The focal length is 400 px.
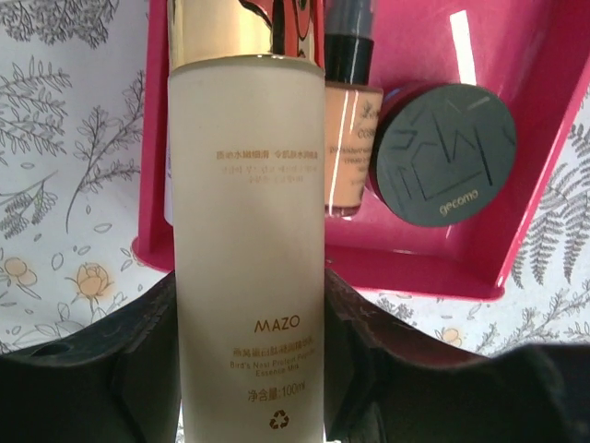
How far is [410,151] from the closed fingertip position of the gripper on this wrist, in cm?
8.2

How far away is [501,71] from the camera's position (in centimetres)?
19.1

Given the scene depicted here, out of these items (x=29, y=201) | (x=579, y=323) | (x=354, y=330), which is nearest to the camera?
(x=354, y=330)

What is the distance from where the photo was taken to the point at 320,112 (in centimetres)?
10.4

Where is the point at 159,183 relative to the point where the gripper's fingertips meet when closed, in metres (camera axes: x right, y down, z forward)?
(-0.041, -0.036, 0.009)

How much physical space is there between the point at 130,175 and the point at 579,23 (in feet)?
0.67

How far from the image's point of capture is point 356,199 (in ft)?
0.54

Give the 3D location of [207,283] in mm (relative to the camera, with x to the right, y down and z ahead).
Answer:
(-22, 15, 97)

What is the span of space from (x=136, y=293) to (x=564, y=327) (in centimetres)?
26.4

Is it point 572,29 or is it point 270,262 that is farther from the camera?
point 572,29

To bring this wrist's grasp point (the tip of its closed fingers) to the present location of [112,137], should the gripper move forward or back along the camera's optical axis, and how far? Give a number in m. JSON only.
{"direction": "forward", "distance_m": 0.033}

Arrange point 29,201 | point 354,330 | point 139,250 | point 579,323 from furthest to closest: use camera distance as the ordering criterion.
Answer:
point 579,323, point 29,201, point 139,250, point 354,330

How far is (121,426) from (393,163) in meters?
0.14

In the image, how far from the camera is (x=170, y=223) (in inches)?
6.86

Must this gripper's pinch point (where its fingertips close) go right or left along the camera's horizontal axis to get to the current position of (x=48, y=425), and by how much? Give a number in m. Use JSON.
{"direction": "left", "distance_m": 0.016}

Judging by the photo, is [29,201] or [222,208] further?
[29,201]

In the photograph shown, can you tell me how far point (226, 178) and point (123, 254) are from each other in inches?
5.24

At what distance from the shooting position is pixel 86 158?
0.596ft

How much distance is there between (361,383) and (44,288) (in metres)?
0.19

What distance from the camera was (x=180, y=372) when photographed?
0.11 meters

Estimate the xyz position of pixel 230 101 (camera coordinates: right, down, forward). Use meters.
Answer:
(-0.015, -0.028, 0.090)

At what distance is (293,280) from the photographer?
100 mm

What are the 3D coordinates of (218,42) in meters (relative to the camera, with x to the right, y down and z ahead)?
(-0.018, -0.041, 0.091)

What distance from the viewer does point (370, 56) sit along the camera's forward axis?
6.14 inches

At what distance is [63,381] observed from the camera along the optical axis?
0.144ft

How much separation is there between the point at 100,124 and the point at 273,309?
135 mm

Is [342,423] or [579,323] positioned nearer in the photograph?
[342,423]
